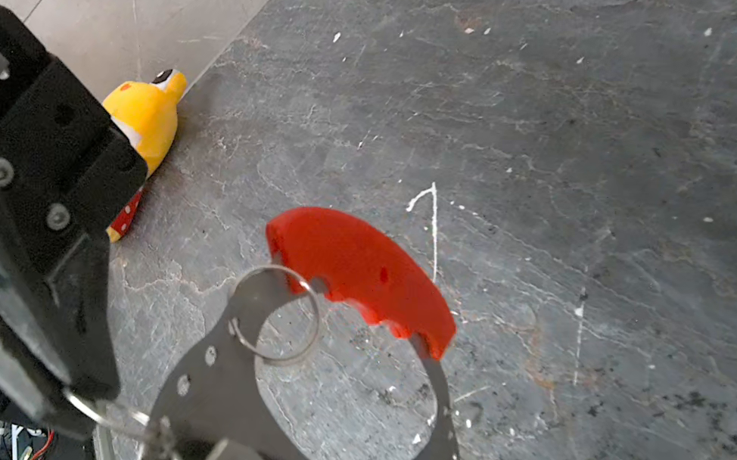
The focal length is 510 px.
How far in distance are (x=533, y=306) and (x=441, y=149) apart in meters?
0.124

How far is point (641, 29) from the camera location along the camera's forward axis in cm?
37.2

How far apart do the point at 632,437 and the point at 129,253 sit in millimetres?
439

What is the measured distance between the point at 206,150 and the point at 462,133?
270 millimetres

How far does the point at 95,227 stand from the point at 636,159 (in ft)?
0.972

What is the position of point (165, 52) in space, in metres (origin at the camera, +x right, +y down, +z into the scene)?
(-0.270, -0.224, 0.634)

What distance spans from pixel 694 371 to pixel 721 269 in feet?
0.156

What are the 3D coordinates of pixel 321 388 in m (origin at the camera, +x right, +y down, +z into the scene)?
(-0.034, 0.100, 0.350)

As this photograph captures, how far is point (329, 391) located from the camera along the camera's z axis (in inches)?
13.66

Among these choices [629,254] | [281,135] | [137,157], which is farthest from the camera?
[281,135]

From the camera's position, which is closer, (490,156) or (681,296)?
(681,296)

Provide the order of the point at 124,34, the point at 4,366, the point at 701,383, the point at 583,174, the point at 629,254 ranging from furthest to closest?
the point at 124,34
the point at 583,174
the point at 629,254
the point at 701,383
the point at 4,366

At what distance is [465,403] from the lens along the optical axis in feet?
1.026

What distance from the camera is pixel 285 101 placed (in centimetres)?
50.0

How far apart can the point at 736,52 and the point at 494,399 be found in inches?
8.43

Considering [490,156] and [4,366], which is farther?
[490,156]

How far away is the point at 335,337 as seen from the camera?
0.362 m

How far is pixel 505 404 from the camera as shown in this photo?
306 millimetres

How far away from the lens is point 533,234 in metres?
0.341

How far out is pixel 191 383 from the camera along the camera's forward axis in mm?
109

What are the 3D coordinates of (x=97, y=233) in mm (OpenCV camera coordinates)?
(-84, 1, 144)

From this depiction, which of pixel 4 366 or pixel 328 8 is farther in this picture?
pixel 328 8

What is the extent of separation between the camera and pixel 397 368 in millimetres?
336
